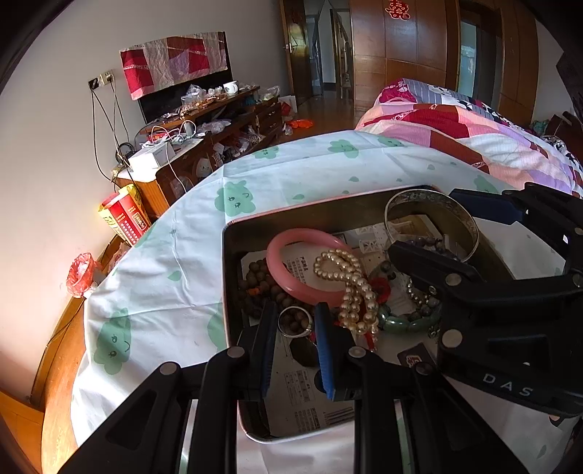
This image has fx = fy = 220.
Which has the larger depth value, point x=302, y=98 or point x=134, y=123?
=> Point x=302, y=98.
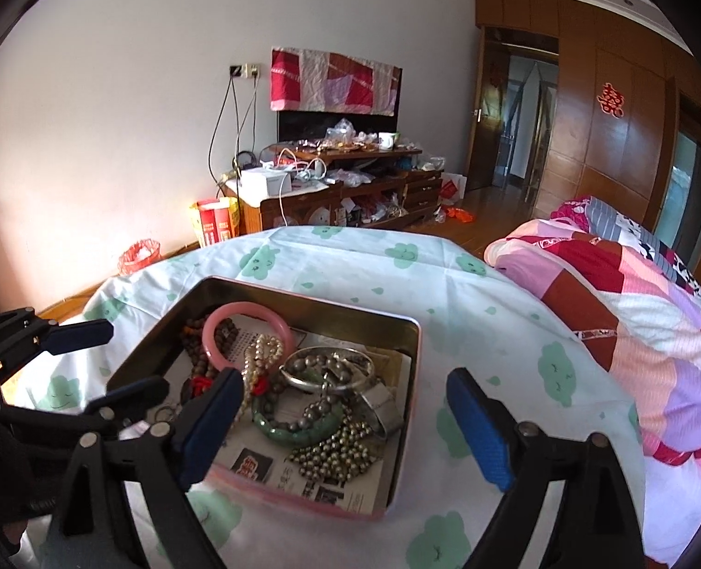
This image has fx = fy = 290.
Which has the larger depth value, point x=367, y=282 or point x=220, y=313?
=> Point x=367, y=282.
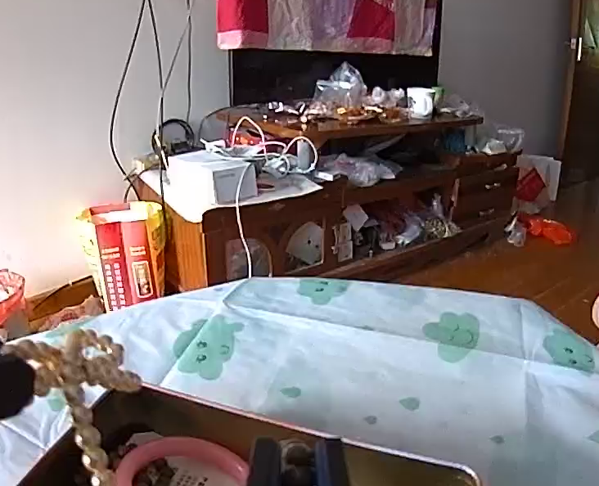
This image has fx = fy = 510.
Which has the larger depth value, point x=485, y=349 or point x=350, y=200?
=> Point x=350, y=200.
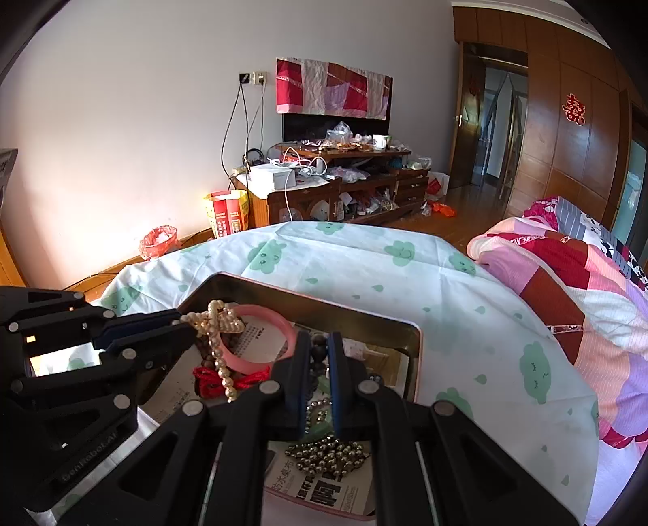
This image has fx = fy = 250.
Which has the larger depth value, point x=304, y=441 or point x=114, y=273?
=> Point x=114, y=273.
